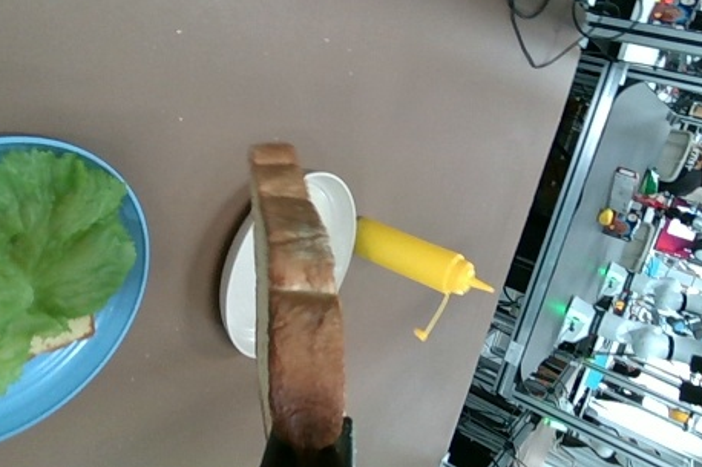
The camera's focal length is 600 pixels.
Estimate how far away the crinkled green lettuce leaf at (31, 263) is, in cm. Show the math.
True size ≈ 15.2 cm
Edge pixels: (1, 393), (57, 156)
Size in the image = √((57 - 1)² + (393 - 156)²) = 244 px
Depth = focal length · true size / size in the image = 600 · 15.2 / 244 = 37.4 cm
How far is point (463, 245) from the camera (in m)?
1.153
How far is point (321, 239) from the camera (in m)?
0.165
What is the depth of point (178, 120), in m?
0.454
